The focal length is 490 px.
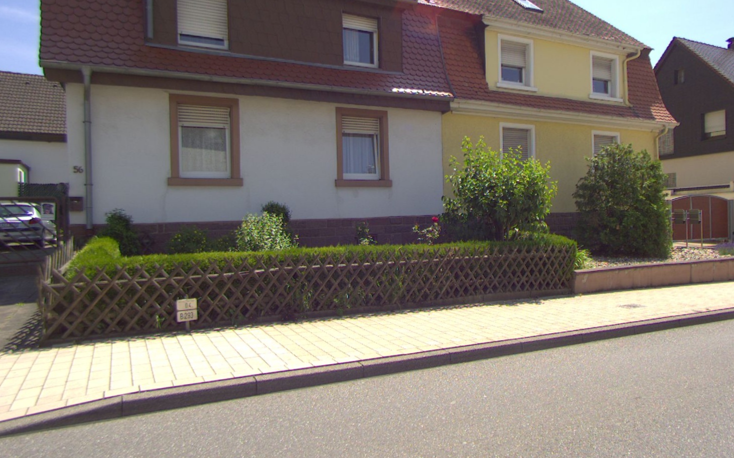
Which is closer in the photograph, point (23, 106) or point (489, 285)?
point (489, 285)

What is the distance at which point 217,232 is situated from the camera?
10.5 m

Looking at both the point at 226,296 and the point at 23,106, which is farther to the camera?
the point at 23,106

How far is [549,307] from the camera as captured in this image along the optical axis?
7.18m

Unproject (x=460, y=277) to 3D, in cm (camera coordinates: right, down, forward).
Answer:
(150, 75, 784)

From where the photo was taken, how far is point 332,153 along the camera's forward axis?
37.8 feet

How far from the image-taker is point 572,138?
14658 mm

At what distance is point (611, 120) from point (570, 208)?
312 cm

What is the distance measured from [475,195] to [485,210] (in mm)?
322

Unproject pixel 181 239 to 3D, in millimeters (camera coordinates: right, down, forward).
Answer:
(-3403, 185, 9233)

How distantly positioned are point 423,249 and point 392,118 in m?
5.46

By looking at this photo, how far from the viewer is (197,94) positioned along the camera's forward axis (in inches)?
406

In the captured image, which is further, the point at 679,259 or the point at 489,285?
the point at 679,259

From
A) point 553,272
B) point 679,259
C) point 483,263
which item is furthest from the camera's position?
point 679,259

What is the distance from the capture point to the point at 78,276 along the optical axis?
5.65m

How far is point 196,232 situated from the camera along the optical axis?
932cm

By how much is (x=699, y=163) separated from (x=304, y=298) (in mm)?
22957

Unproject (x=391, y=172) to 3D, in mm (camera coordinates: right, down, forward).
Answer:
(622, -1363, 12189)

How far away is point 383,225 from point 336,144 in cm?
223

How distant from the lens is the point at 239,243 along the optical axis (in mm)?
8012

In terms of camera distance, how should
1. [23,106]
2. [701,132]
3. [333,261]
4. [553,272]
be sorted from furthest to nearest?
[23,106]
[701,132]
[553,272]
[333,261]

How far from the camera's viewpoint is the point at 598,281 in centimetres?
916

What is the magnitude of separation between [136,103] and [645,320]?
9648 millimetres
